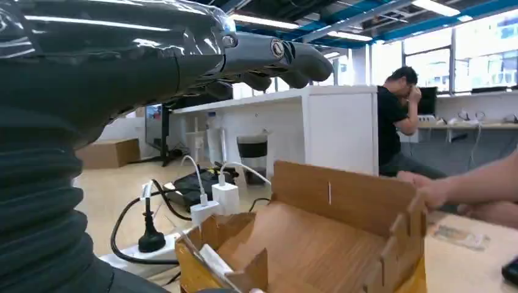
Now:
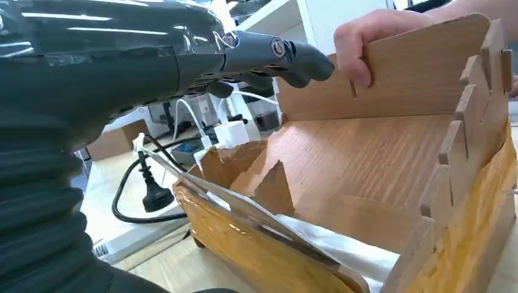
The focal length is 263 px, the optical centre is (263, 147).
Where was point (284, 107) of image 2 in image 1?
[275, 188]
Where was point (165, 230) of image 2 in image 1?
[154, 271]
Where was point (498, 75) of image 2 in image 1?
[416, 227]
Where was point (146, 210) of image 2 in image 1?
[140, 250]
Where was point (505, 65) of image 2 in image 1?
[422, 220]
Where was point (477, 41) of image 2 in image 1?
[409, 199]
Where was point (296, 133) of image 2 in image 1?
[280, 214]
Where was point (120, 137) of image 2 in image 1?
[113, 154]
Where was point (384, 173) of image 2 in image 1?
[336, 273]
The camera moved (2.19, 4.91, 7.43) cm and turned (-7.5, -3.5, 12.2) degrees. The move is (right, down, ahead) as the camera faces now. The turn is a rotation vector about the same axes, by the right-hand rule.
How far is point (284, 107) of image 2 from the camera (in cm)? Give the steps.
In image 1: (275, 188)
Lens distortion: small
Corrected for the turn = (275, 188) rotated by (7.5, 3.5, -12.2) degrees = (296, 148)
Disparity in y = 148 - 107 = 41 px
Pixels from centre = 148 - 147 = 1 px
Depth = (focal length * move down - pixels from centre * move ahead) / disparity = (263 * 4.91 - 1 * 7.43) / 41 = (1291.33 - 7.43) / 41 = 1283.9 / 41 = 31.3 cm
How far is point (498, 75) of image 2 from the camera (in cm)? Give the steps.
In image 1: (416, 227)
Lens distortion: small
Corrected for the turn = (416, 227) rotated by (7.5, 3.5, -12.2) degrees = (445, 157)
Disparity in y = 157 - 75 = 82 px
Pixels from centre = 157 - 147 = 10 px
Depth = (focal length * move down - pixels from centre * move ahead) / disparity = (263 * 4.91 - 10 * 7.43) / 82 = (1291.33 - 74.3) / 82 = 1217.03 / 82 = 14.8 cm
